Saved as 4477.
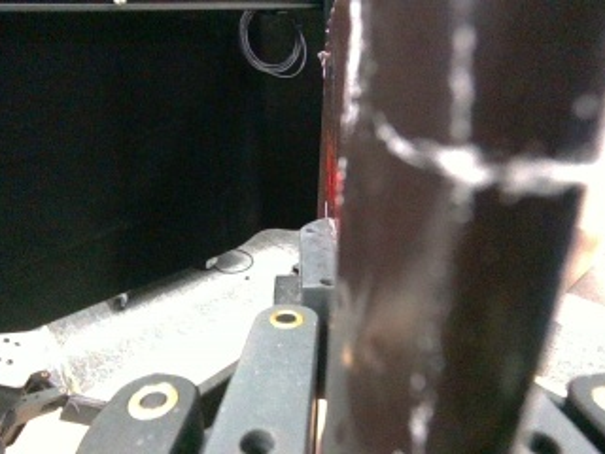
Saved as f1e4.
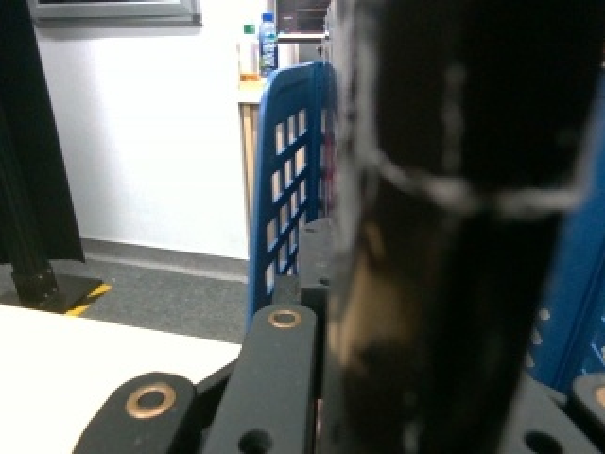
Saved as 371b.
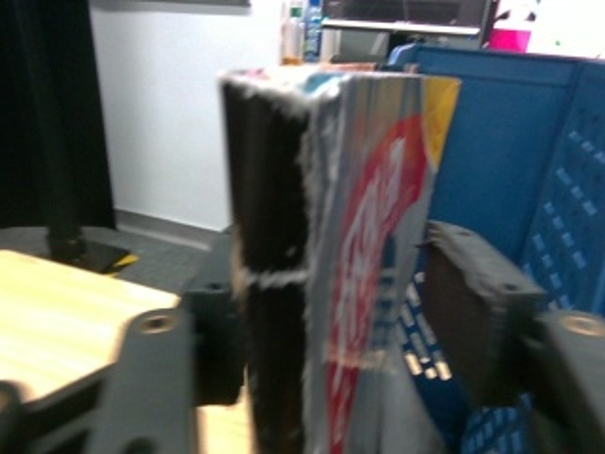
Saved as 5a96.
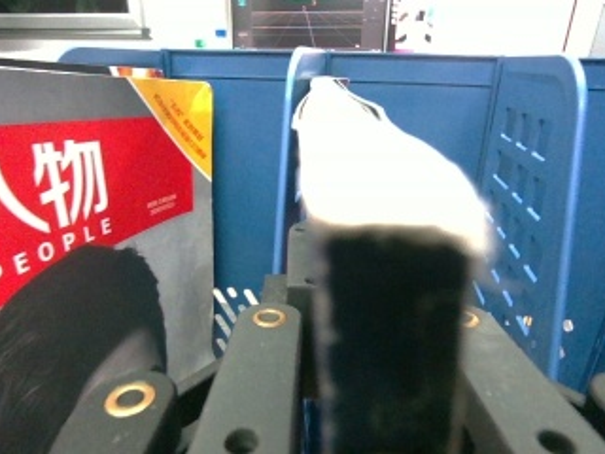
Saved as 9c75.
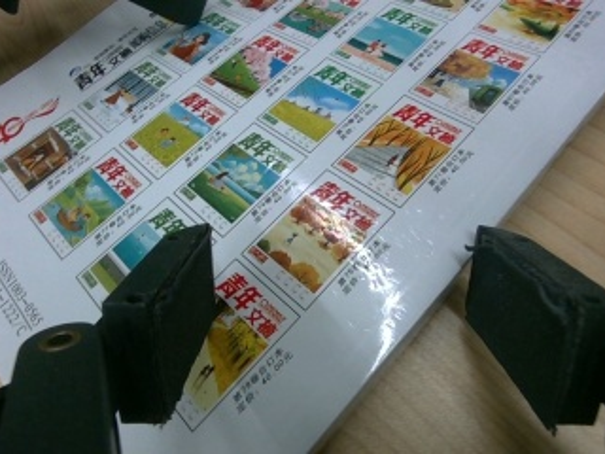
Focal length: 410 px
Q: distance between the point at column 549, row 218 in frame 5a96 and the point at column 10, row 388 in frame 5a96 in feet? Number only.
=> 0.5
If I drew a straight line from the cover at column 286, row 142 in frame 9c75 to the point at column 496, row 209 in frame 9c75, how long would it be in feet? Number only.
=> 0.2
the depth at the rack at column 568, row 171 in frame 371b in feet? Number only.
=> 0.6
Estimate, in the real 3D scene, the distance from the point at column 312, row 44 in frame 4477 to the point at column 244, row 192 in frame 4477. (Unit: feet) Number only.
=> 2.0
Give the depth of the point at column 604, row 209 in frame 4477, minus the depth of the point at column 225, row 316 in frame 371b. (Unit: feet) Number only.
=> 3.9
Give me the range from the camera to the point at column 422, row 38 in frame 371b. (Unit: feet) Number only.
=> 5.0
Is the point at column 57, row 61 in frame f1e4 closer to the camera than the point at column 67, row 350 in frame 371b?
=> no
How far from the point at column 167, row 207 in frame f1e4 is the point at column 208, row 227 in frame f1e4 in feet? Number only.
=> 0.6
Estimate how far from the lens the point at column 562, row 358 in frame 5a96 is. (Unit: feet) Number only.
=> 0.8
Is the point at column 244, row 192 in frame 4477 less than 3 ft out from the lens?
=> no
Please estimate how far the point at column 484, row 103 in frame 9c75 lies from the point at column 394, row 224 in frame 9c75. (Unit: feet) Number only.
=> 0.2
